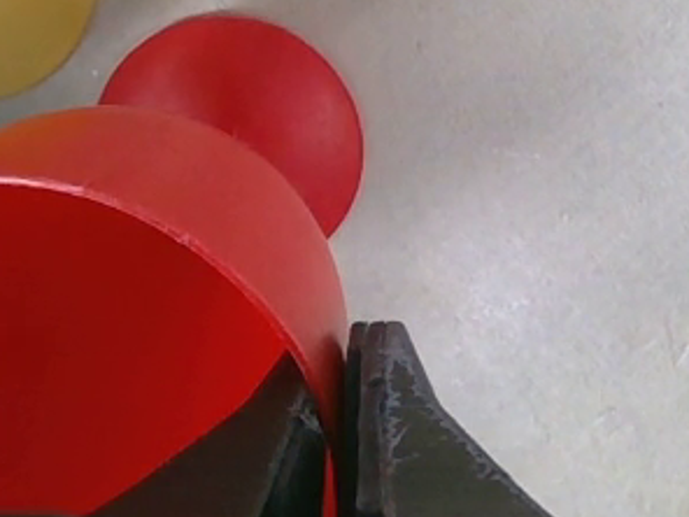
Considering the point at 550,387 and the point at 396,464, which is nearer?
the point at 396,464

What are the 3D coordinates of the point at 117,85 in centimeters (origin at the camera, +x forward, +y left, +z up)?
(27.2, 6.1, 4.7)

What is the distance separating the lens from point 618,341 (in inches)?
11.62

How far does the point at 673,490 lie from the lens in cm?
31.1

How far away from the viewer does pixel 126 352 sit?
0.579 feet

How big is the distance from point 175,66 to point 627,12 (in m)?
0.122

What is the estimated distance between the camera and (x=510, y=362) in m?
0.300

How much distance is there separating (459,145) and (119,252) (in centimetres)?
13.2

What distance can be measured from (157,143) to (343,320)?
0.120ft

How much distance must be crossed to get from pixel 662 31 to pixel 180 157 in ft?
0.563

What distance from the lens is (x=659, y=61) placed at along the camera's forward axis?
26.5 centimetres

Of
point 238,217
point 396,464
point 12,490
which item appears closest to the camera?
point 396,464

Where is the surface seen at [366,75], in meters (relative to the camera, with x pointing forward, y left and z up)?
(0.274, -0.006, 0.051)

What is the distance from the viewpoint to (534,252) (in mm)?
288

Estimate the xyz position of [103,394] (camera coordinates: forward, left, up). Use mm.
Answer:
(177, 41, -23)

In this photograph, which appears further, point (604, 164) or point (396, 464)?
point (604, 164)

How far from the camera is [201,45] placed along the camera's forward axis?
0.266 meters

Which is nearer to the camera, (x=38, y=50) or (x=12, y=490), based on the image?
(x=12, y=490)

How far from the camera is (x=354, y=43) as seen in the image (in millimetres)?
271

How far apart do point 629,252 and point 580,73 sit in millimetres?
55

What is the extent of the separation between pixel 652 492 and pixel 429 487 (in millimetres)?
245

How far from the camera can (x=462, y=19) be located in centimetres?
26.7

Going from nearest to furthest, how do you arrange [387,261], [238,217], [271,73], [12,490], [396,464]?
[396,464], [238,217], [12,490], [271,73], [387,261]
